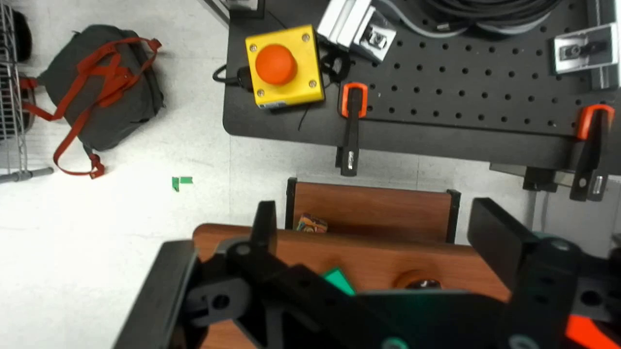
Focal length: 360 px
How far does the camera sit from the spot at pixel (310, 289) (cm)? The spot at pixel (310, 289) sits about 9 cm away.
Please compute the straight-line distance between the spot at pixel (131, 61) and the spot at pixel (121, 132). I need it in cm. Roughly 24 cm in a straight line.
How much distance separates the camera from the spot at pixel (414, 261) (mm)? The spot at pixel (414, 261) sits about 411 mm away.
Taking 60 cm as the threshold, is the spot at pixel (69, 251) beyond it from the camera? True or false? true
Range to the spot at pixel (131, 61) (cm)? I'd say 105 cm.
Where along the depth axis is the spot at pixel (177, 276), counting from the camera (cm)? 10 cm from the camera.
